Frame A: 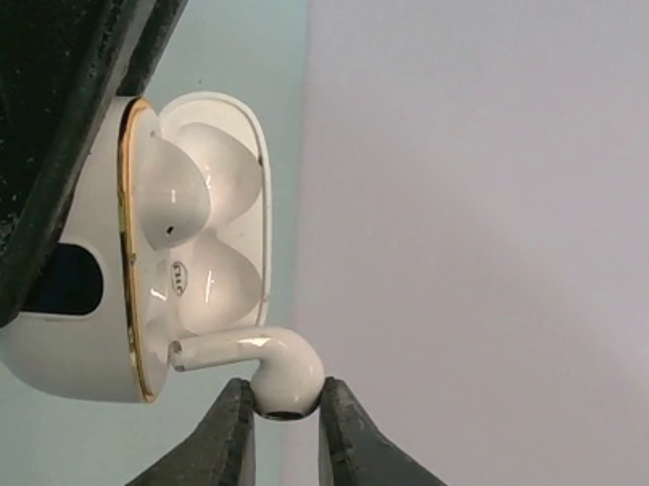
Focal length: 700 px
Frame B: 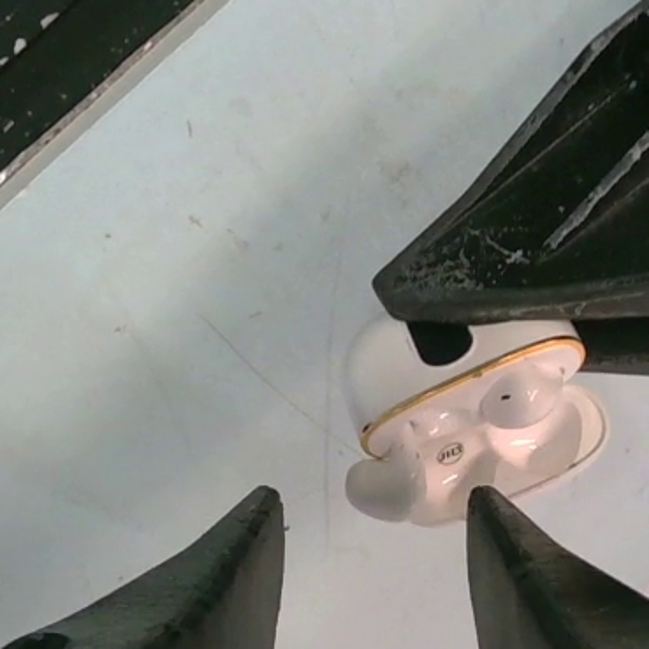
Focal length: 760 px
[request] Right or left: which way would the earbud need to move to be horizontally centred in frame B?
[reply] Left.
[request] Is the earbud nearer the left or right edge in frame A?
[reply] Left.
